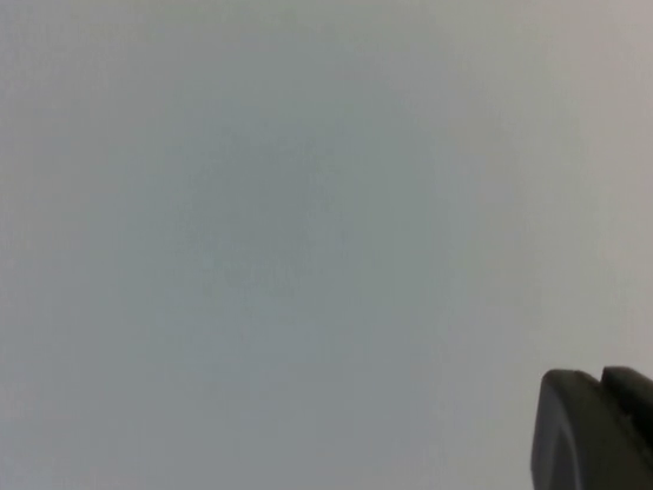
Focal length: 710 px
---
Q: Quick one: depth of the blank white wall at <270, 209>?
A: ~35.9 centimetres
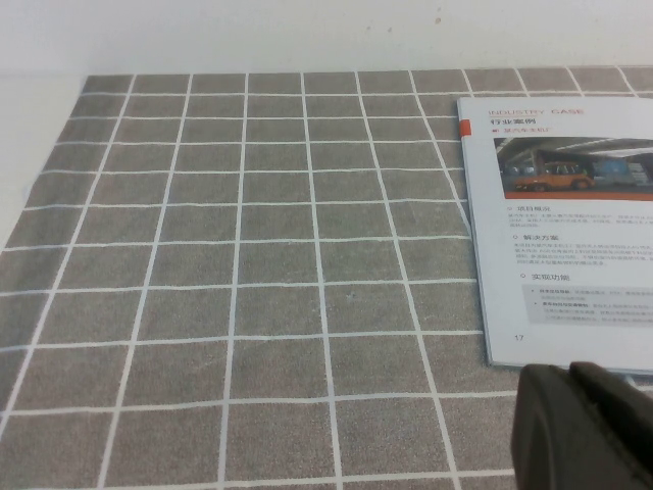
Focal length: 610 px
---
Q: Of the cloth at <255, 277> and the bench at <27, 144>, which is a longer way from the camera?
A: the bench
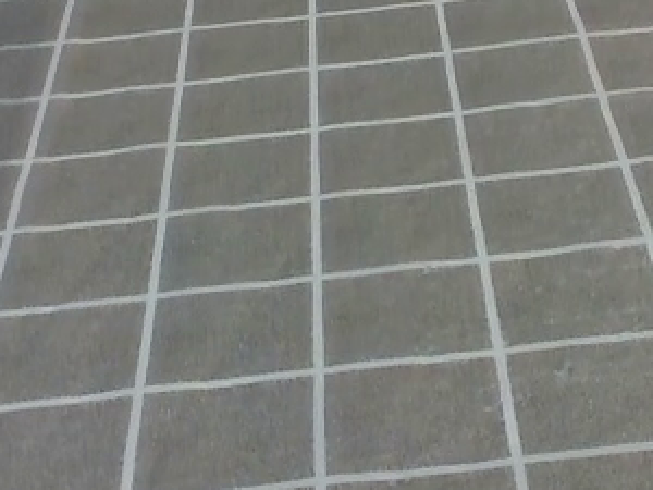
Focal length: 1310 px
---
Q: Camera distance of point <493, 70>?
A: ~48.7 centimetres
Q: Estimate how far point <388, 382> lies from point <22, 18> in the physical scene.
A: ~28.5 centimetres
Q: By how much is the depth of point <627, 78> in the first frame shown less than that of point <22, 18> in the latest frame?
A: 21.5 centimetres
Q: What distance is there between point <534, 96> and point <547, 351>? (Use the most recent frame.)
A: ~13.4 centimetres
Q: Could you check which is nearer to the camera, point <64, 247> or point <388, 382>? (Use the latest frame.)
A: point <388, 382>
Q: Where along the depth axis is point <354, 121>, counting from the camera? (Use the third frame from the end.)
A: ~35.4 centimetres
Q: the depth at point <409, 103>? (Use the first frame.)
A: ~35.3 centimetres
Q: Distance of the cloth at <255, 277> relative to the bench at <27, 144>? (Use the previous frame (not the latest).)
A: ~24.2 centimetres
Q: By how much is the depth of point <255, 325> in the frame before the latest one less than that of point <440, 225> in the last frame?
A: 7.9 centimetres
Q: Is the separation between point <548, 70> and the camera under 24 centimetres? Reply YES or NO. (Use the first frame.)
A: NO
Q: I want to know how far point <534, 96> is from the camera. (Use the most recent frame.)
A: ~46.8 centimetres
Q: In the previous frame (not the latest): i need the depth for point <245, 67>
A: ~59.6 centimetres
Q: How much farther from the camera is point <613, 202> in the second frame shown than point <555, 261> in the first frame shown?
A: 7.6 centimetres
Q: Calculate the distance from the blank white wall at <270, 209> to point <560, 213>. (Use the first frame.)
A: ~14.5 centimetres
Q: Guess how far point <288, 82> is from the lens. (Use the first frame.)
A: ~35.1 centimetres
